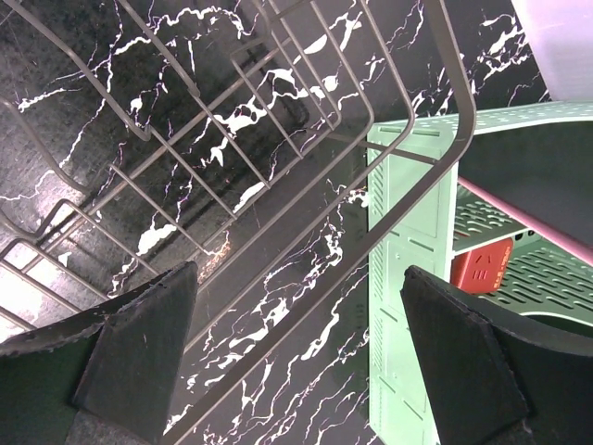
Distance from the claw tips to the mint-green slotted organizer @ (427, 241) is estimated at 14.3 cm.
